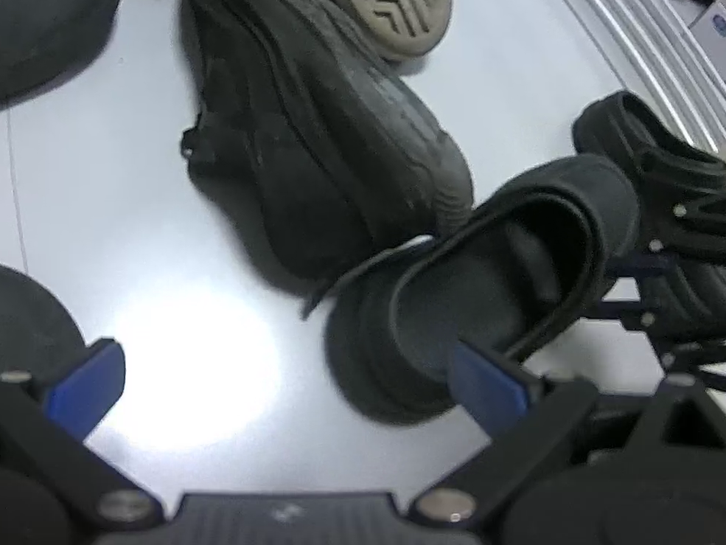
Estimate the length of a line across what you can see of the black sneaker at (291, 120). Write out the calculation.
Actual span ~ 12.1 cm
Opposite edges: (231, 181), (365, 47)
Span in pixels = sqrt((365 - 231)**2 + (181 - 47)**2) = 190 px
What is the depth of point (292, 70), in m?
0.297
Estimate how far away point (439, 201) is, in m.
0.259
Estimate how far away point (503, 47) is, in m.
0.514
